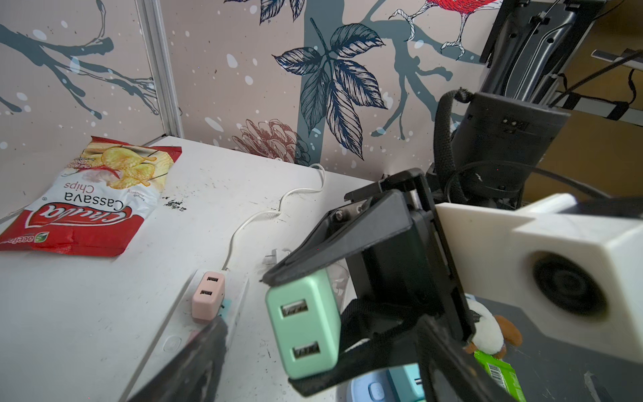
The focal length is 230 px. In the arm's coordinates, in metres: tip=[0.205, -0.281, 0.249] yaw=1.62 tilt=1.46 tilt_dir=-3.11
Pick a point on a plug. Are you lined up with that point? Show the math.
Plug: pixel (300, 303)
Spot straight below the gripper: (316, 336)
Gap right in the picture ≈ -0.008 m
Gap up in the picture ≈ 0.010 m
Picture right, in the arm's axes = (cos(yaw), sin(yaw)) = (cos(1.62), sin(1.62)) = (-0.049, 0.999)
Picture up, in the arm's axes = (-sin(yaw), cos(yaw)) = (-0.999, -0.049)
Move = gap right × picture right + gap up × picture up = -0.008 × (-0.049, 0.999) + 0.010 × (-0.999, -0.049) = (-0.010, -0.008) m
New position = tip + move = (0.205, -0.281) + (-0.010, -0.008) = (0.195, -0.289) m
Distance to move = √((-0.010)² + (-0.008)²) = 0.013 m
Lined up (within 0.02 m)? 0.013 < 0.02, so yes
